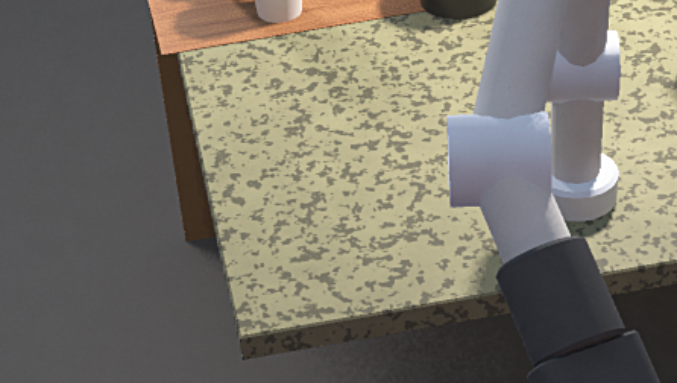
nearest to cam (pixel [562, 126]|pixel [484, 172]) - pixel [484, 172]
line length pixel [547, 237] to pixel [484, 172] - 6 cm
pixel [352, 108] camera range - 165 cm
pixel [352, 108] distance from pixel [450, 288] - 31 cm
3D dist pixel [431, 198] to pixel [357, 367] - 99 cm
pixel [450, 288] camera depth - 141 cm
